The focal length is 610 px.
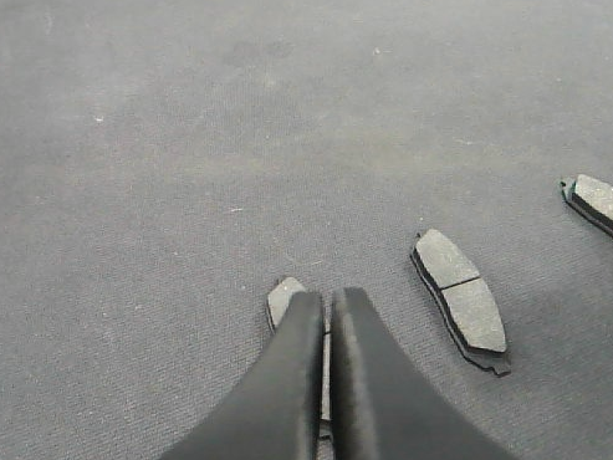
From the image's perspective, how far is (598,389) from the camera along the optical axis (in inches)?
15.08

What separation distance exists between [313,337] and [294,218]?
1.202ft

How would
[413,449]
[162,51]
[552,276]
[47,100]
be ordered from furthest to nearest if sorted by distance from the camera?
[162,51] > [47,100] > [552,276] > [413,449]

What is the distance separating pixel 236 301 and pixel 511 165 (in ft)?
0.838

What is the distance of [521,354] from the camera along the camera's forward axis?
15.64 inches

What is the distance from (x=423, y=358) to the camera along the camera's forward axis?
1.294 feet

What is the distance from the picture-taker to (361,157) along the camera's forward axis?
509mm

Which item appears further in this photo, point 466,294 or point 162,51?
point 162,51

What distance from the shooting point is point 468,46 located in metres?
0.620

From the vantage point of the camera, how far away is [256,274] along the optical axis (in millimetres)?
433

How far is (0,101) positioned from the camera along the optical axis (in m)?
0.547

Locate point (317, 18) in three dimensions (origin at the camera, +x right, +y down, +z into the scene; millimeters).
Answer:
(12, -228, 648)

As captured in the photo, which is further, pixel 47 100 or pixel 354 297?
pixel 47 100

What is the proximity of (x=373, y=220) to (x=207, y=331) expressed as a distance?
5.83 inches

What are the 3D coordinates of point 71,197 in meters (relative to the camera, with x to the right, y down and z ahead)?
(-0.178, -0.025, 0.475)

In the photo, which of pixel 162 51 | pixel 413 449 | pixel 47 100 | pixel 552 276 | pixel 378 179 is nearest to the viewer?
pixel 413 449

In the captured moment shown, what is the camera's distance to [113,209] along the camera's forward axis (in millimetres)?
468

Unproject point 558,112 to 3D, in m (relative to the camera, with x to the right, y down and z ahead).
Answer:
(0.232, -0.108, 0.553)

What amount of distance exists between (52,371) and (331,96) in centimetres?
32.3

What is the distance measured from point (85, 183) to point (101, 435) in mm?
202

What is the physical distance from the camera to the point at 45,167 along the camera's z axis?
495 mm

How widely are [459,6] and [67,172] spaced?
451 millimetres

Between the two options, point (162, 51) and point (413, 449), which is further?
point (162, 51)
